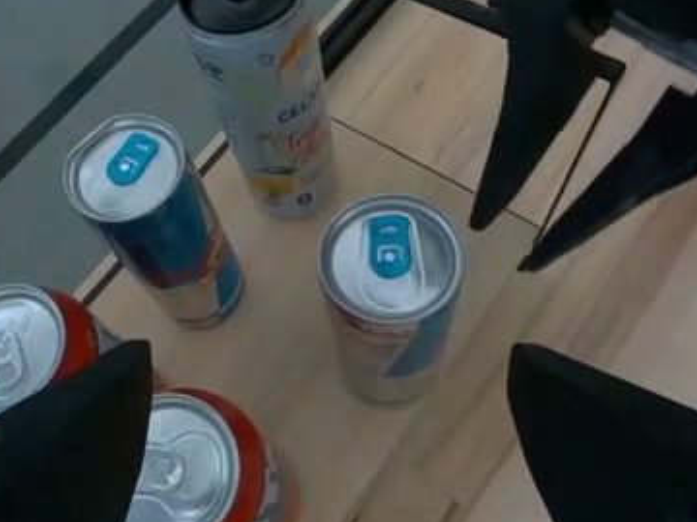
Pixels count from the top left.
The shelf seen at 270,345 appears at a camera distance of 35 centimetres.
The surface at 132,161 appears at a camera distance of 25 centimetres.
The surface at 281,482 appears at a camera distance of 32 centimetres.
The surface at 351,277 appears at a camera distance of 22 centimetres.
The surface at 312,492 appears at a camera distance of 32 centimetres.
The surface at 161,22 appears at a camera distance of 171 centimetres.
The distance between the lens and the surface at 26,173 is 152 centimetres.
